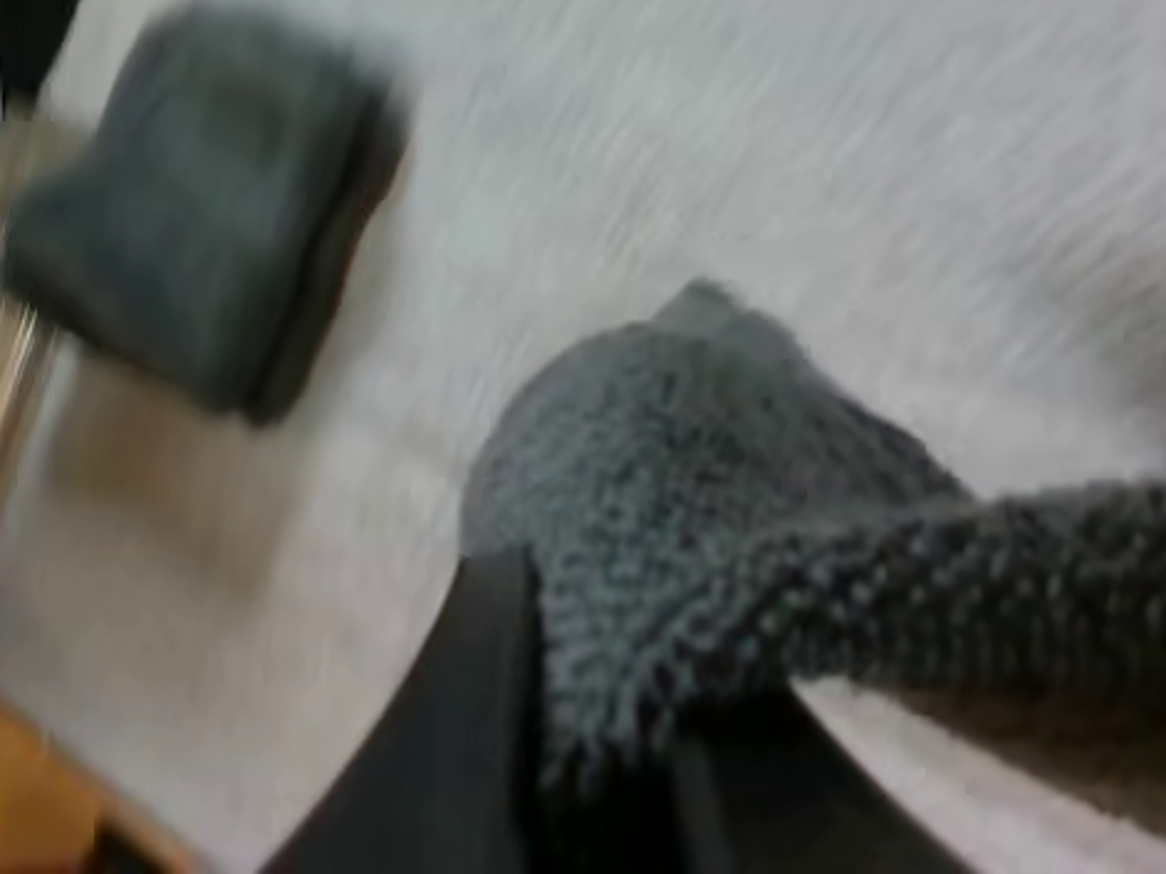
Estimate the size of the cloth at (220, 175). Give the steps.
Actual span: about 14.0 cm
Endpoints: (125, 358), (298, 29)
Apparent span = sqrt((298 - 125)^2 + (358 - 29)^2) = 372 px
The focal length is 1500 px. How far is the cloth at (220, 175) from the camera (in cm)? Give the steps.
Distance = focal length * actual span / apparent span = 1500 * 14.0 / 372 = 56.5 cm
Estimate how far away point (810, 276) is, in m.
0.47
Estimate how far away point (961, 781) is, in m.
0.41
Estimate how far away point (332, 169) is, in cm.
55.3
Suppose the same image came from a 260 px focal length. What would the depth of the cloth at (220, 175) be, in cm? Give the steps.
Distance = focal length * actual span / apparent span = 260 * 14.0 / 372 = 9.8 cm
